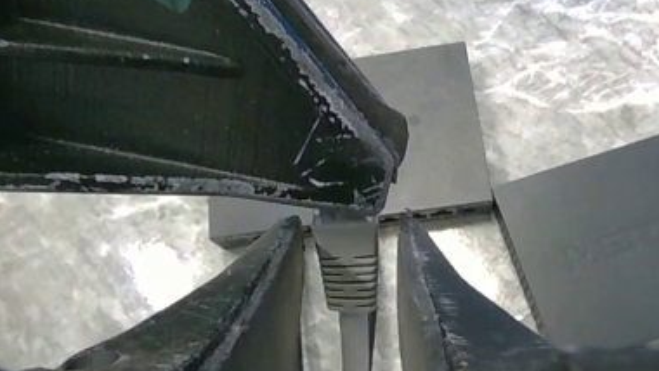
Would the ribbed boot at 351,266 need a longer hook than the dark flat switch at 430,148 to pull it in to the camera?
no
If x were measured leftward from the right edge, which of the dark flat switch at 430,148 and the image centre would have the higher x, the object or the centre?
the centre
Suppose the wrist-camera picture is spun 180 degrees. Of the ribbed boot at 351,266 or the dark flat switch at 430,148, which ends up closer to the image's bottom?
the dark flat switch
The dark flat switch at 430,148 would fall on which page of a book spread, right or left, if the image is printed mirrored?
left
